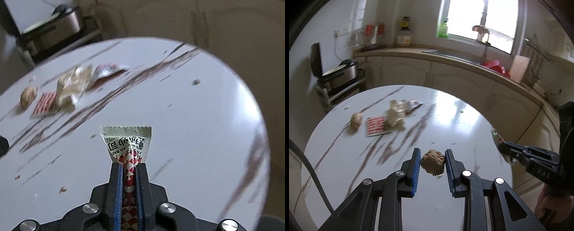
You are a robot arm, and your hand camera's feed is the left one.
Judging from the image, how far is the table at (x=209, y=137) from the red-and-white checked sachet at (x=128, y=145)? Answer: 113 mm
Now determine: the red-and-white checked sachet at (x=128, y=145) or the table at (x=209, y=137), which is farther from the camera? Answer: The table
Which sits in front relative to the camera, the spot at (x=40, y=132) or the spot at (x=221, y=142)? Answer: The spot at (x=221, y=142)
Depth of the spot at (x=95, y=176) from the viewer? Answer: 208 mm
